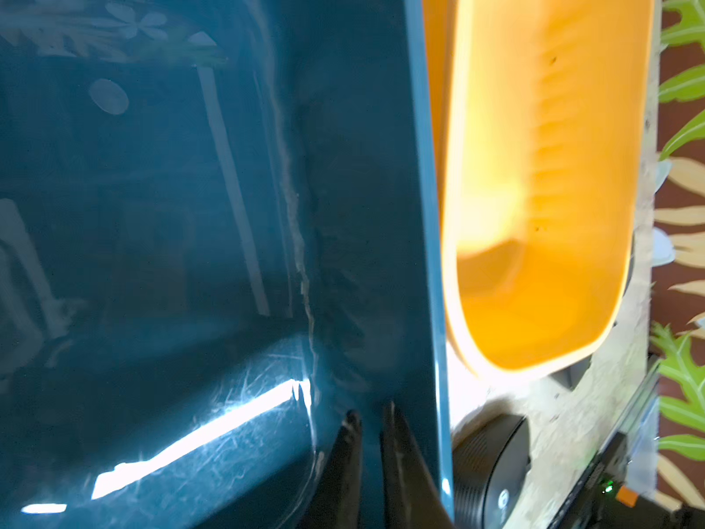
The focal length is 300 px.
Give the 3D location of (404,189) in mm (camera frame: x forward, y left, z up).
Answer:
(75, -14, 18)

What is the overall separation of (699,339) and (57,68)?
757mm

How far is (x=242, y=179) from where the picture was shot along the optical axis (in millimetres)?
106

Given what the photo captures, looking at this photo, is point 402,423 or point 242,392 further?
point 242,392

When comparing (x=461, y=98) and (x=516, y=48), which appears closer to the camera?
(x=461, y=98)

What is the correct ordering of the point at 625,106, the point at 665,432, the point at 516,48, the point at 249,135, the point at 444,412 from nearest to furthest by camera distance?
the point at 444,412 < the point at 249,135 < the point at 625,106 < the point at 516,48 < the point at 665,432

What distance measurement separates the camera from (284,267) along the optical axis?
11.6cm

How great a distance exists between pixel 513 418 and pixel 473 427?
0.109ft

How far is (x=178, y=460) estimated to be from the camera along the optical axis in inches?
4.17

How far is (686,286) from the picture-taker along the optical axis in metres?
0.441

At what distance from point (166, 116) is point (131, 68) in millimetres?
13

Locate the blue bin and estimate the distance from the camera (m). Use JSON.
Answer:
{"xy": [140, 229], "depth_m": 0.094}

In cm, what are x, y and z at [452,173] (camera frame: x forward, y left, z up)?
(8.9, -3.1, 2.6)

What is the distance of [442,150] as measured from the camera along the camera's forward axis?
0.289ft

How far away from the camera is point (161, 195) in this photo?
0.095 meters

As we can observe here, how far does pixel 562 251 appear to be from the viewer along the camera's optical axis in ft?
0.617

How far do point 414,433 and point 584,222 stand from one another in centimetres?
17.2

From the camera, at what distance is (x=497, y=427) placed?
0.652ft
